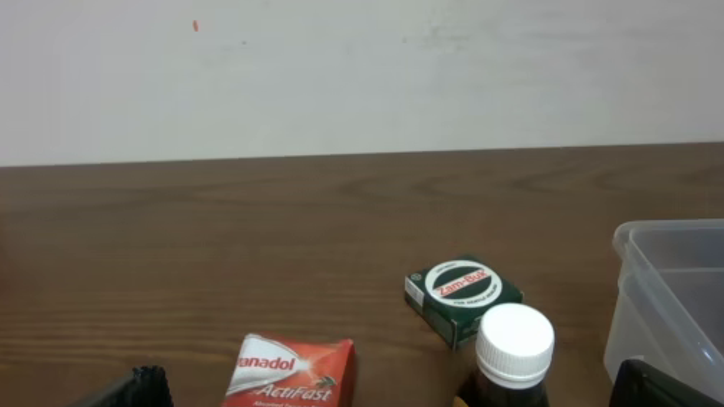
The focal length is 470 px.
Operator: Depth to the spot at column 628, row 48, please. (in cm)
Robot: 55 centimetres
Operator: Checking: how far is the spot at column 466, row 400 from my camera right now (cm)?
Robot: 21 centimetres
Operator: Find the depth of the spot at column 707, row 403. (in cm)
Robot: 7 centimetres
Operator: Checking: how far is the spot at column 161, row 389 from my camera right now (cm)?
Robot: 9 centimetres
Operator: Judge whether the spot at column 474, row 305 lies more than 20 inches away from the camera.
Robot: no
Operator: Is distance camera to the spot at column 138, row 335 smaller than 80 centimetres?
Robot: yes
